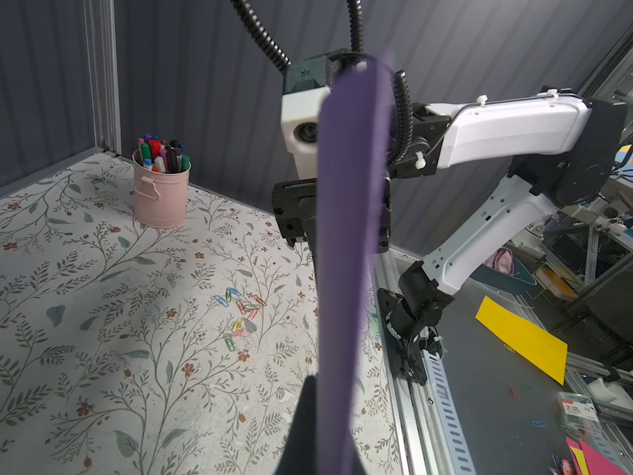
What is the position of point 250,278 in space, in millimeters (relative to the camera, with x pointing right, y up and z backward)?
(-129, -74, -516)

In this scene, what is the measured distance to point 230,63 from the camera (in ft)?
1.910

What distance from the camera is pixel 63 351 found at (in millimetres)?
324

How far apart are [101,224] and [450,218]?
2.712 ft

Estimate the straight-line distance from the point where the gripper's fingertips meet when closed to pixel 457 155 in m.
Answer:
0.300

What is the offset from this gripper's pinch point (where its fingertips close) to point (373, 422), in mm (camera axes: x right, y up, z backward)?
(84, -208, -304)

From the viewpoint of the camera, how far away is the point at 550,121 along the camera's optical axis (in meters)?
0.308

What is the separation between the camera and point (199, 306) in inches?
17.07

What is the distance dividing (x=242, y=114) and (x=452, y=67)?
1.563 feet

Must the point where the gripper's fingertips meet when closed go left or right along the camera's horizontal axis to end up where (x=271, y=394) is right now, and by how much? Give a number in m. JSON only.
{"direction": "left", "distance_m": 0.064}

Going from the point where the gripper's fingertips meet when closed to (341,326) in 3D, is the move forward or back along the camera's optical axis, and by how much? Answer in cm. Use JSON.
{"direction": "back", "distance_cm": 4.3}

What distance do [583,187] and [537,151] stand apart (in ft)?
0.305

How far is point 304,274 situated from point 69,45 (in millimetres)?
627

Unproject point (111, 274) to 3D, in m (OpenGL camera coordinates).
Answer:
(-0.322, -0.054, -0.417)

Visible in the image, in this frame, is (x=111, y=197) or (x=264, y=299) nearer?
(x=264, y=299)

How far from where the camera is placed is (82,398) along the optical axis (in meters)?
0.298

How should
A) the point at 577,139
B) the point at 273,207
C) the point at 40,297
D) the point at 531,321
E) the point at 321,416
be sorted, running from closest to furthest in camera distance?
1. the point at 321,416
2. the point at 273,207
3. the point at 577,139
4. the point at 40,297
5. the point at 531,321

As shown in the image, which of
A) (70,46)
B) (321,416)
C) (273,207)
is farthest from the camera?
(70,46)

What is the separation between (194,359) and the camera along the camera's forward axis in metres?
0.372

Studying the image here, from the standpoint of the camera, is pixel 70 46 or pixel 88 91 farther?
pixel 88 91

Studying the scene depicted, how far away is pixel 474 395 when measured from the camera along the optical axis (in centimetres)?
50.5

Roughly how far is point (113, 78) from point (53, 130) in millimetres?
166

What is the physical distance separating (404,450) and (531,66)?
2.378 ft

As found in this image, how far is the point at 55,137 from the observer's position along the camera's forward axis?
0.553 meters

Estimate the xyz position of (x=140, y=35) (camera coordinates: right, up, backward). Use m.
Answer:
(-0.376, 0.404, -0.565)

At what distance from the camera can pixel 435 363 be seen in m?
0.531

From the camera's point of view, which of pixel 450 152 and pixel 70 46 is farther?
pixel 70 46
